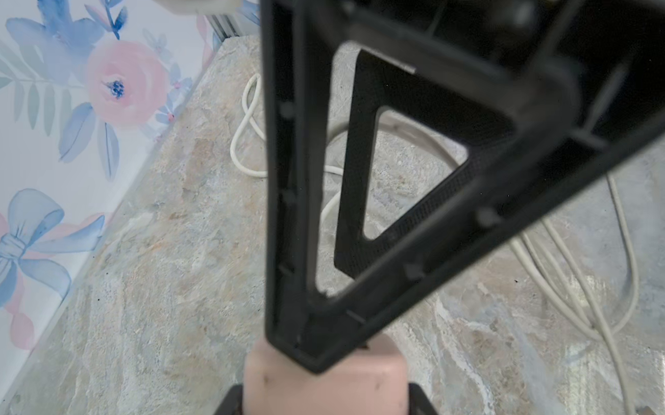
Tell me which of the point at (213, 227) and the point at (371, 391) is more distant from the lens.
Answer: The point at (213, 227) is deeper.
Depth order question: does the point at (142, 228) come after the point at (552, 410) going away from the camera?
Answer: Yes.
Depth reading at the point at (271, 381)? (Unit: centimetres) No need to be exact.
Answer: About 8 cm.
Find the distance between the point at (575, 176) and the camera. (Unit: centimetres) No need to be exact.
Answer: Roughly 5 cm.
Compute the norm of the vector from the point at (575, 176) to the point at (142, 228). (Unit: centimetres) No need to be exact.
Answer: Somewhere around 53 cm.
How far off is the point at (2, 211) from whoever took this picture? (Unit: centimetres) No need to be exact.
Answer: That's 41 cm.
Work out how far the point at (213, 227) is from the point at (2, 211). (Unit: centimetres) No need to be exact.
Answer: Somewhere around 25 cm.
